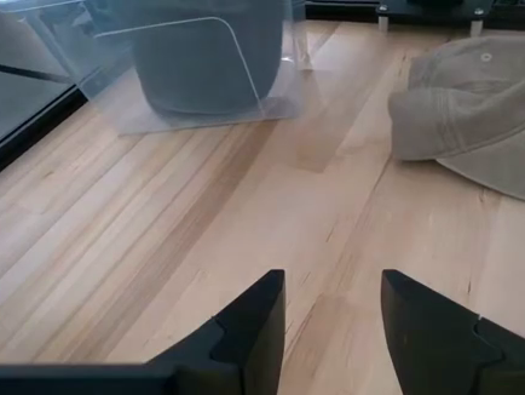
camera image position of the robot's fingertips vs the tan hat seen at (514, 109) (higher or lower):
lower
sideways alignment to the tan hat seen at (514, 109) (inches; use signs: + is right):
6
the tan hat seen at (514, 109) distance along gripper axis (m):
0.21
